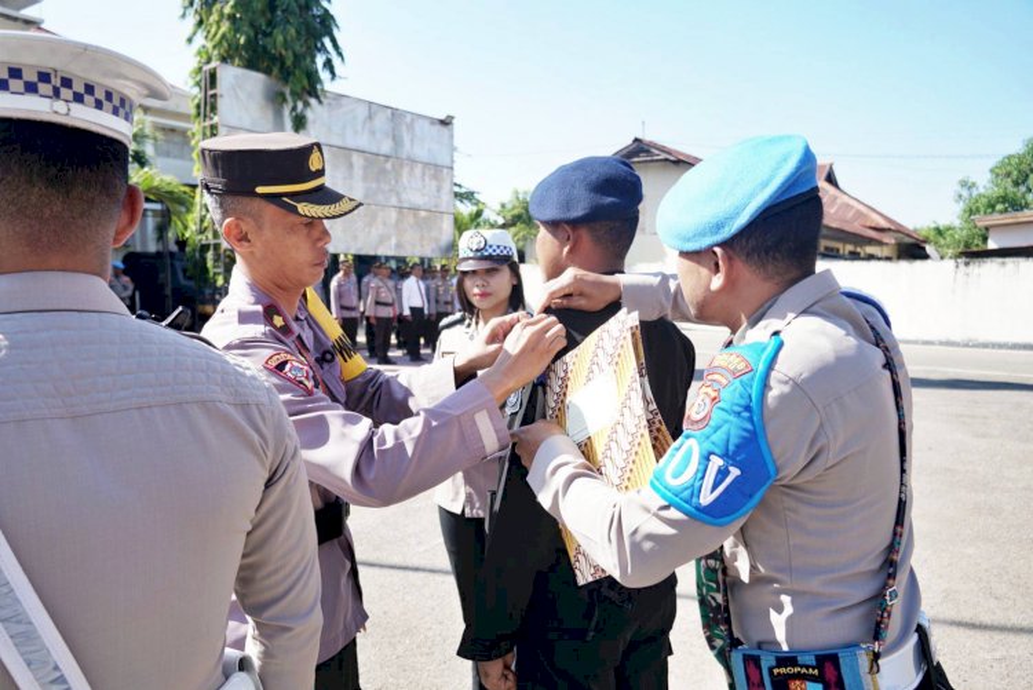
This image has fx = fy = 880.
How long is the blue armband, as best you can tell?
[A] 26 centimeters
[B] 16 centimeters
A
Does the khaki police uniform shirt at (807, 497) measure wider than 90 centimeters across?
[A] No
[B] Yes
A
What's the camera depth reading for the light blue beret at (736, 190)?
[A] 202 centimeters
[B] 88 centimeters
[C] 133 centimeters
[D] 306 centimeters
C
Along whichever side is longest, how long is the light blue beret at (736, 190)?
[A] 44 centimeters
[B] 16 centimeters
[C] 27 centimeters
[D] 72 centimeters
C
